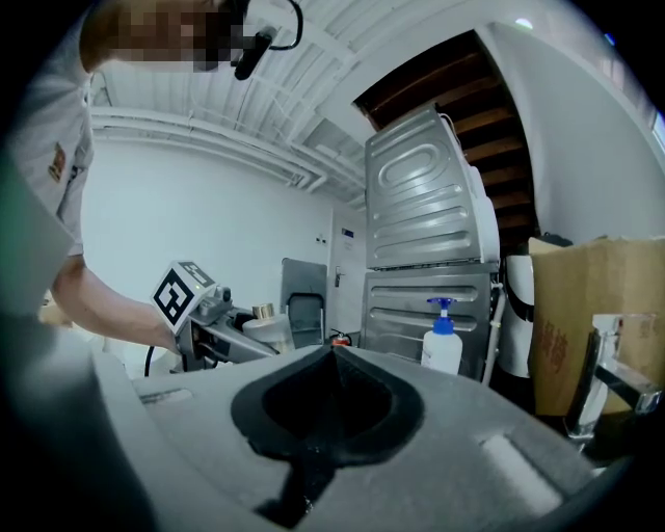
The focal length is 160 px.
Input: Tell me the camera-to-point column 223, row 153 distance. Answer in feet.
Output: The estimated depth of point column 223, row 153 from the camera is 4.6 ft.
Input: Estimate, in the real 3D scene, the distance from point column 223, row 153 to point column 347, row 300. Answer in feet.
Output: A string stretched from point column 223, row 153 to point column 347, row 300 would measure 8.9 ft.
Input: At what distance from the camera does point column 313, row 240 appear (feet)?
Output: The estimated depth of point column 313, row 240 from the camera is 7.4 ft.
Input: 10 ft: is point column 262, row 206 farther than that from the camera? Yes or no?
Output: no
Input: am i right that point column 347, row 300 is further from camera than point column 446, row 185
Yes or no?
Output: yes
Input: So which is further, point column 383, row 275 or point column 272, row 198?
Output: Out of point column 383, row 275 and point column 272, row 198, the one further from the camera is point column 272, row 198.
